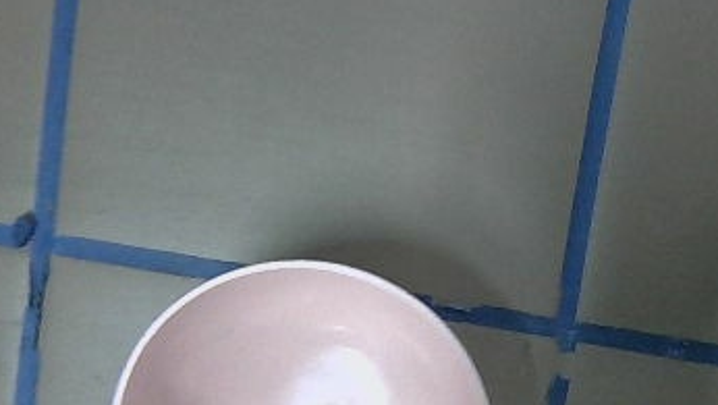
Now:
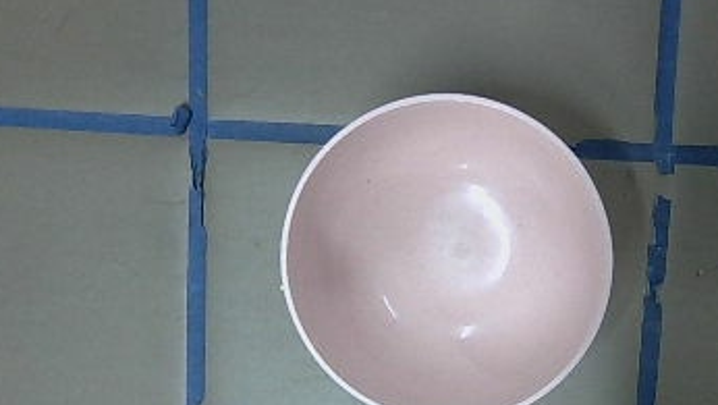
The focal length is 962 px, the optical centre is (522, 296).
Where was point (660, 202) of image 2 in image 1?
[557, 381]
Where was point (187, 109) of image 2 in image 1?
[31, 219]
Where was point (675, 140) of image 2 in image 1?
[579, 317]
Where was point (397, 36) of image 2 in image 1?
[283, 167]
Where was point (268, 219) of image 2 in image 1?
[115, 351]
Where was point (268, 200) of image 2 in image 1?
[117, 331]
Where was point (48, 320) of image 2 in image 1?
out of view
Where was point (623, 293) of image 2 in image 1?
out of view
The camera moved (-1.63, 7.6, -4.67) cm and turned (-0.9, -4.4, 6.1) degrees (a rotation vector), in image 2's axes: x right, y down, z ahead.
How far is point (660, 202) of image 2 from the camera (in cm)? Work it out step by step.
Match in image 1: (557, 381)
Lens distortion: small
Without the rotation = (557, 381) rotated by (0.9, 4.4, -6.1) degrees = (639, 358)
Parallax in y = 358 - 202 = 156 px
Pixels from centre = 358 - 296 = 62 px
Depth = (focal length * move down - pixels from centre * move ahead) / parallax = (962 * 7.6 - 62 * (-4.67)) / 156 = (7311.2 - (-289.54)) / 156 = 7600.74 / 156 = 48.7 cm
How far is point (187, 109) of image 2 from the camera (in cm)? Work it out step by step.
Match in image 1: (31, 219)
Lens distortion: small
Without the rotation = (31, 219) rotated by (0.9, 4.4, -6.1) degrees = (114, 254)
Parallax in y = 254 - 109 = 145 px
Pixels from centre = 254 - 296 = -42 px
Depth = (focal length * move down - pixels from centre * move ahead) / parallax = (962 * 7.6 - (-42) * (-4.67)) / 145 = (7311.2 - 196.14) / 145 = 7115.06 / 145 = 49.1 cm
